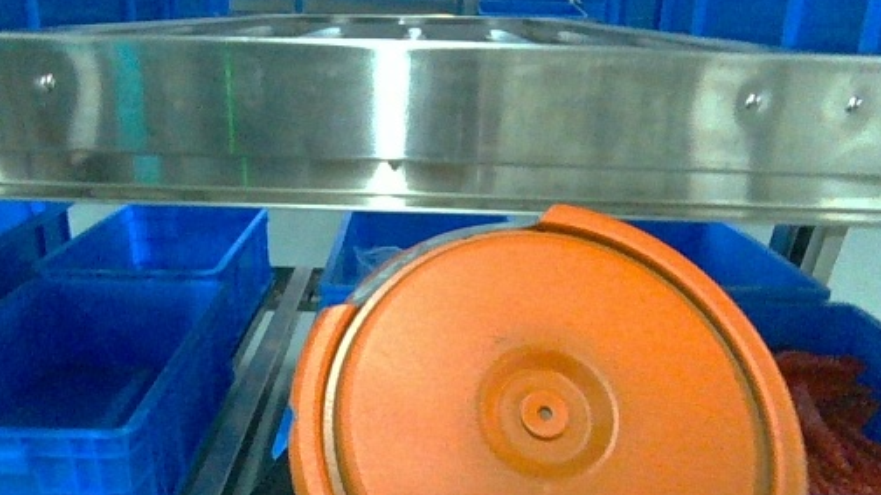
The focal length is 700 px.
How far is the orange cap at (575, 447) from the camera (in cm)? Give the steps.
Actual span ≈ 4.8 cm
Opposite edges: (291, 447), (801, 447)
Apparent span = 801 − 291 = 510 px
Depth = focal length × actual span ÷ apparent span = 700 × 4.8 ÷ 510 = 6.6 cm
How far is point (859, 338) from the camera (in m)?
1.020
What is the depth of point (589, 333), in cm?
6.7
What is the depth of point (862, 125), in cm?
40.0
